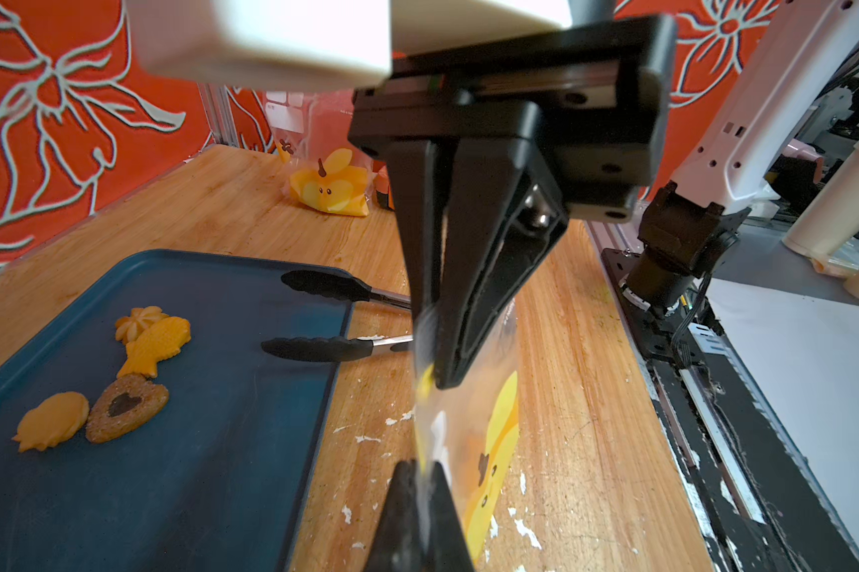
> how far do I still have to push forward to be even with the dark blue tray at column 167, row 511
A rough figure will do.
8 cm from the fingertips.
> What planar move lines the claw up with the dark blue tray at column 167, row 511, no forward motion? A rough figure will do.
It needs 17 cm left and 14 cm down.
